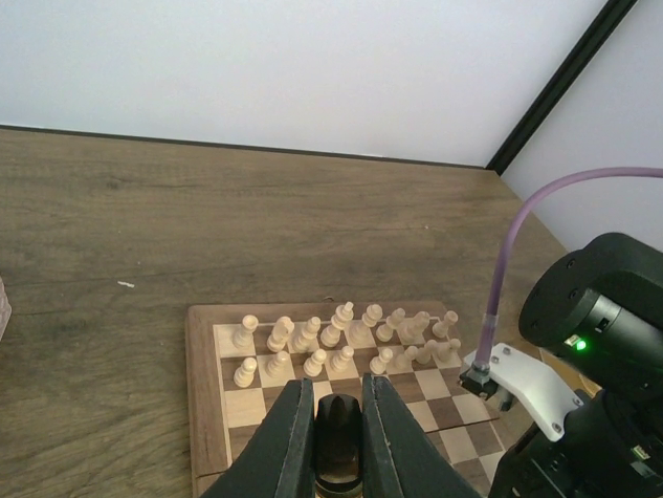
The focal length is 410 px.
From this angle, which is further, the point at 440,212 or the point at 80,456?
the point at 440,212

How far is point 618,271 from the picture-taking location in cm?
17.9

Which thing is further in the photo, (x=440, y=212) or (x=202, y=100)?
(x=440, y=212)

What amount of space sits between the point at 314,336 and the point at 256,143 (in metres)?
0.400

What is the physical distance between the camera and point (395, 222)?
2.017 ft

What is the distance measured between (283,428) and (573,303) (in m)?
0.174

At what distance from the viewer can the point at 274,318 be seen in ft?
1.280

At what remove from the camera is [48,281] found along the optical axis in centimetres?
36.3

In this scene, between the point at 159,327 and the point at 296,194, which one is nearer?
the point at 159,327

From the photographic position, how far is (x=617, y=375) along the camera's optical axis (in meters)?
0.194

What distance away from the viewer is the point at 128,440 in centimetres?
29.9

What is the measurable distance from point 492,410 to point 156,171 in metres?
0.469

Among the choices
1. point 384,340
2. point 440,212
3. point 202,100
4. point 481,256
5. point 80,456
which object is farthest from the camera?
point 440,212

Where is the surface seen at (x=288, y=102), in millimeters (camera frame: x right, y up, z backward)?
(-65, 222, -625)

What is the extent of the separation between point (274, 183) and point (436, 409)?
0.359 m

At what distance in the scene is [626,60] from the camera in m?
0.702

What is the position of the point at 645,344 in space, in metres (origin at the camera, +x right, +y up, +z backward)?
(0.144, -0.044, -0.184)

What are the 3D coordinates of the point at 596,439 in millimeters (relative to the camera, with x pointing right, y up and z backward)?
(152, -109, -229)

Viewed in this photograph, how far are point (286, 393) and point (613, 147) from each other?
85.0cm

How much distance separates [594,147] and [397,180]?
1.269ft

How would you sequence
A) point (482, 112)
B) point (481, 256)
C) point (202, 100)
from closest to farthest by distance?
point (202, 100) < point (481, 256) < point (482, 112)

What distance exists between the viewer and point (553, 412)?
0.257 meters

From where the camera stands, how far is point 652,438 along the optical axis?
20.8cm
